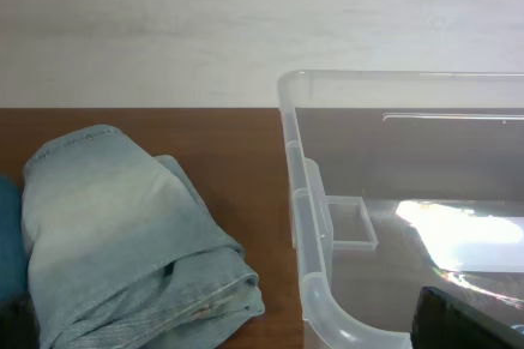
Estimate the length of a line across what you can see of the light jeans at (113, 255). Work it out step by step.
Physical span ≈ 15.1 cm
Opposite edges: (29, 267), (234, 240)
Span in pixels = sqrt((234 - 29)^2 + (267 - 240)^2) = 207 px
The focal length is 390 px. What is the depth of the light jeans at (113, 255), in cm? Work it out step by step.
Depth = focal length * physical span / span in pixels = 390 * 15.1 / 207 = 28.4 cm
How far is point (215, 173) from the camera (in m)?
0.465
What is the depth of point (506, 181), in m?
0.385
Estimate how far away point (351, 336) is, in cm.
14.0
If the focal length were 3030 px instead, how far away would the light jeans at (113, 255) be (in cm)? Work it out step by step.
Depth = focal length * physical span / span in pixels = 3030 * 15.1 / 207 = 221.0 cm
